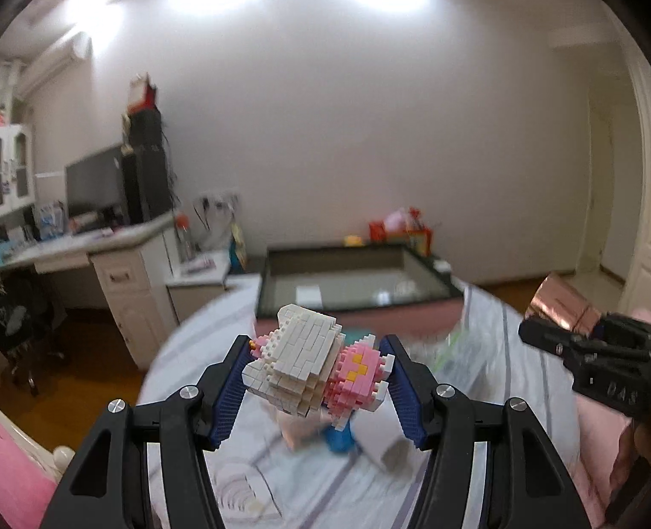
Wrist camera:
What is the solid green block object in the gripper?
It's white and pink, not green
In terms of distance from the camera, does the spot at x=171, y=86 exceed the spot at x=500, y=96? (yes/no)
no
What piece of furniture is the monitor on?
Desk
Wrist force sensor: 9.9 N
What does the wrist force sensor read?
The wrist force sensor reads 9.9 N.
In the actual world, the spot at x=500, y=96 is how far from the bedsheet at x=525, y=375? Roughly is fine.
82 inches
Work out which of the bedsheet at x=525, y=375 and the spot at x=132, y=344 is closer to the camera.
the bedsheet at x=525, y=375
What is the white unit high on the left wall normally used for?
Cooling or heating the room
